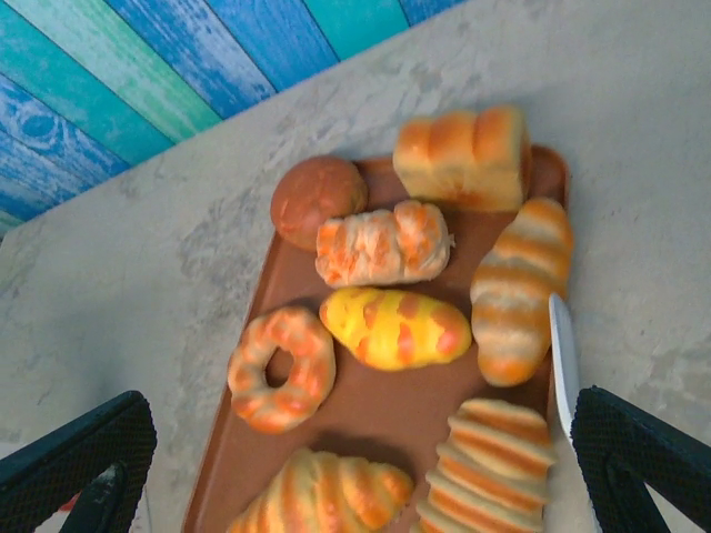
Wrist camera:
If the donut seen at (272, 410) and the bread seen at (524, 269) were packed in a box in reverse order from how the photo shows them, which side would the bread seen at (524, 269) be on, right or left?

left

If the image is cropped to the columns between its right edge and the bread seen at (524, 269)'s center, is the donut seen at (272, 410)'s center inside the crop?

no

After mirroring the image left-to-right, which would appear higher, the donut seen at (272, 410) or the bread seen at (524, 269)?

the bread

